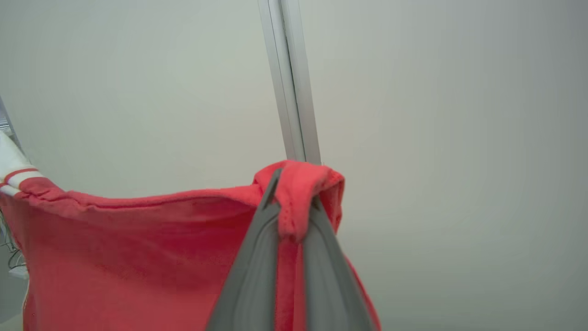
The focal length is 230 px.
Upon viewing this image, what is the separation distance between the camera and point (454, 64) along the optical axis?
34.0cm

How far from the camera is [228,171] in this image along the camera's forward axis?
1.659 ft

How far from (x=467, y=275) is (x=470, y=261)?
0.112ft

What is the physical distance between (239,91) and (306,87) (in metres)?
0.14

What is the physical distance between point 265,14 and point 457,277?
0.63 m

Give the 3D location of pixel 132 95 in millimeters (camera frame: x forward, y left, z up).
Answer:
(519, 374, 161)

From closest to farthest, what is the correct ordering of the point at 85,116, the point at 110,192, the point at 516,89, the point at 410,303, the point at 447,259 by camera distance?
the point at 516,89
the point at 447,259
the point at 410,303
the point at 85,116
the point at 110,192

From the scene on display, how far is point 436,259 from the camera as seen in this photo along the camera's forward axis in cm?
44.2

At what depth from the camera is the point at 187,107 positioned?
1.601ft

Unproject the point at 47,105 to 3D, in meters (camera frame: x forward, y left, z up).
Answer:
(0.607, 0.697, 0.168)

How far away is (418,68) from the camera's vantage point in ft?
1.16

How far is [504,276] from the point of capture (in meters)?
0.41

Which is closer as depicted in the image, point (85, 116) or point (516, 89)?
point (516, 89)

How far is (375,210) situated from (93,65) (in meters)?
0.74

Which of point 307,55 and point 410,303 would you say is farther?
point 410,303

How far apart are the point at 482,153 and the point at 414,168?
0.354 feet

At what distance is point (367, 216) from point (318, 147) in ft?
0.56

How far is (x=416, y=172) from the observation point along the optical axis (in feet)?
1.32

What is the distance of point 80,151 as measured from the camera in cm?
62.2

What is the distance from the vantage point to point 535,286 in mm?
402

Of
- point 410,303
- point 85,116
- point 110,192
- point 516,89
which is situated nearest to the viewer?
point 516,89

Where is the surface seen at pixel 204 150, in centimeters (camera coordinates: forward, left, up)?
(50.7, 19.8, 3.2)

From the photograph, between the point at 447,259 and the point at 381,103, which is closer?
the point at 381,103
